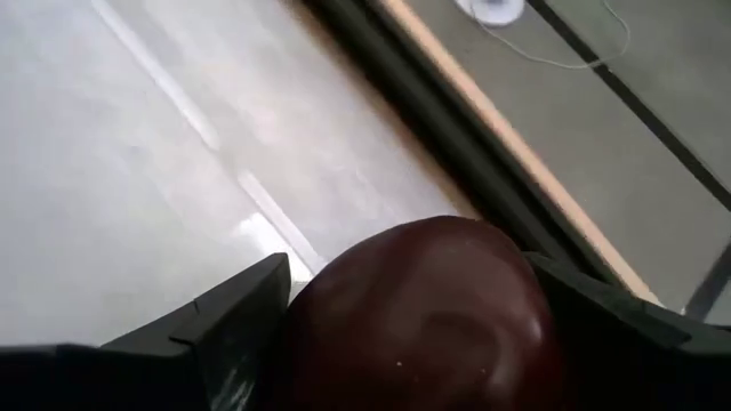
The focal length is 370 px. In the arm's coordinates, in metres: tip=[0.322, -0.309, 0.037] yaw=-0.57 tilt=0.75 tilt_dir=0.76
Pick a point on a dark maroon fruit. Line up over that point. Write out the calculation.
Dark maroon fruit: at (423, 303)
Spot straight below the gripper: (402, 269)
Offset right in the image ~ -0.006 m (measured parallel to the ground, though from here the point appears right of the landing spot)
Offset up in the image ~ -0.012 m
Image right, in the arm's axes = (cos(yaw), sin(yaw)) = (cos(-0.57), sin(-0.57)) = (0.842, -0.540)
Image up, in the arm's axes = (-sin(yaw), cos(yaw)) = (0.540, 0.842)
Move = offset right * image right + offset up * image up = -0.006 * (0.842, -0.540) + (-0.012) * (0.540, 0.842) = (-0.012, -0.007) m
Goal = tip + move = (0.322, -0.309) + (-0.012, -0.007) = (0.310, -0.316) m
Distance to move = sqrt((-0.012)**2 + (-0.007)**2) = 0.014 m
Lined up already (within 0.02 m)? 0.014 < 0.02, so yes
